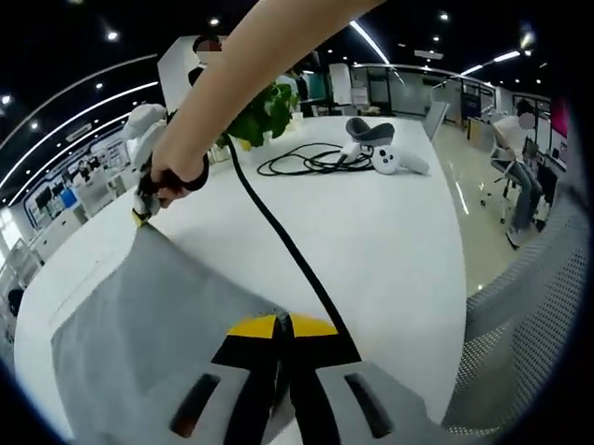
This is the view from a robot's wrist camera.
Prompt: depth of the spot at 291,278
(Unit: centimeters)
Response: Measured from the camera, the spot at 291,278 is 21.2 centimeters away.

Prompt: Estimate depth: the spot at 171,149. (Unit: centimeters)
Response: The z-distance from the camera to the spot at 171,149 is 15.5 centimeters.

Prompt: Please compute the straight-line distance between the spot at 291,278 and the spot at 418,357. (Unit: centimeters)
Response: Between the spot at 291,278 and the spot at 418,357, the distance is 15.6 centimeters.

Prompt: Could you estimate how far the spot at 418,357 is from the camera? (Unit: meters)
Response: Seen from the camera, the spot at 418,357 lies at a depth of 0.114 meters.

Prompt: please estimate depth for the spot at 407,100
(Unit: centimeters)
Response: The spot at 407,100 sits 471.8 centimeters from the camera.

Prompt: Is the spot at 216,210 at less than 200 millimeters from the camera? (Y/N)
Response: N

